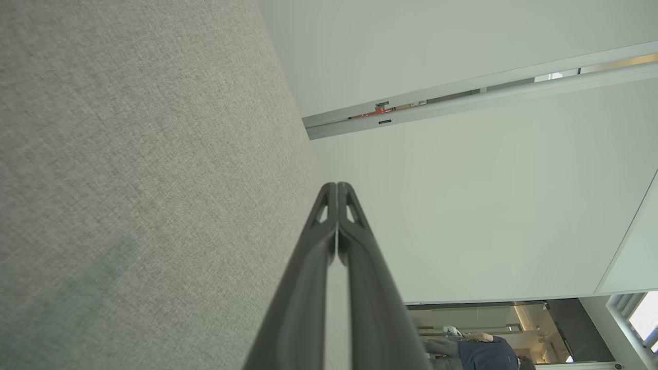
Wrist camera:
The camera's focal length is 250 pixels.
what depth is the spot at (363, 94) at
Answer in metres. ~0.661 m
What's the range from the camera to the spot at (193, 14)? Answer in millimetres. ~199 mm
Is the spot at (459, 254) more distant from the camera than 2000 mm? no
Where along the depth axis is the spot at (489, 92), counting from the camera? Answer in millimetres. ~621 mm
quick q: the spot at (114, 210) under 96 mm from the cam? no
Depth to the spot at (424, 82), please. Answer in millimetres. ~622 mm
